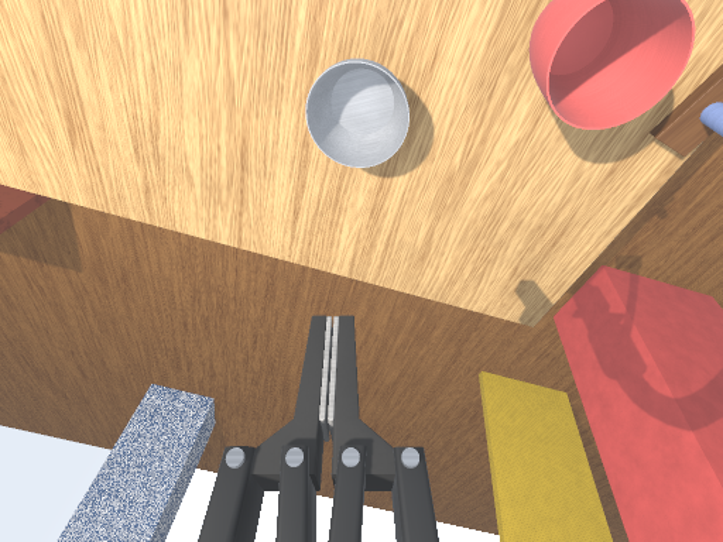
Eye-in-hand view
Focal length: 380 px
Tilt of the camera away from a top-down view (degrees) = 42
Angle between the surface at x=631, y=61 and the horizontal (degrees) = 84
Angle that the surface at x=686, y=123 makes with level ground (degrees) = 1
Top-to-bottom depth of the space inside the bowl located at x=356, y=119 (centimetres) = 4
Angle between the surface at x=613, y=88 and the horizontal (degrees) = 86
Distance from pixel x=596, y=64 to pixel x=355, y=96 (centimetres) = 20
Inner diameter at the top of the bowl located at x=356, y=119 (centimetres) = 9
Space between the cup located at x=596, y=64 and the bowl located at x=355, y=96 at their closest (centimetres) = 9
